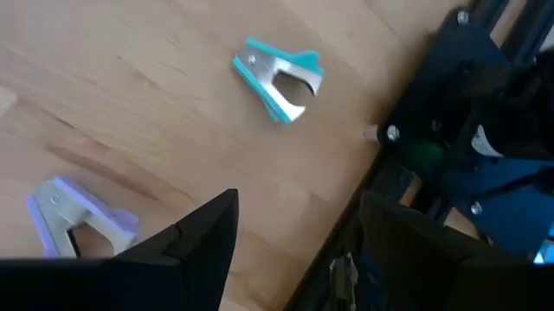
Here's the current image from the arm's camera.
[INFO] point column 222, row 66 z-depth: 17.9 centimetres.
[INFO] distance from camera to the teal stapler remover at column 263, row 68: 17.5 centimetres.
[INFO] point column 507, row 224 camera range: 23.4 centimetres.
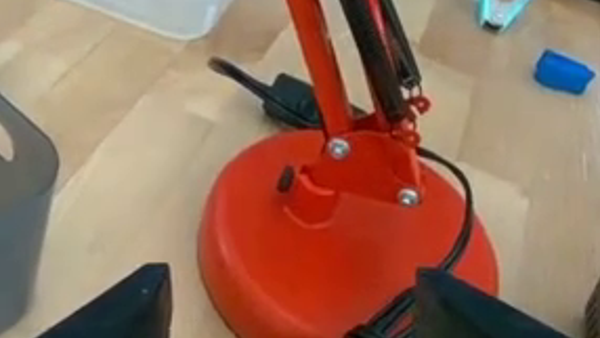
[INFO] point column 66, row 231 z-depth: 31.5 centimetres.
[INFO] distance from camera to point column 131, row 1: 43.6 centimetres.
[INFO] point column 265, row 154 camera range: 35.3 centimetres.
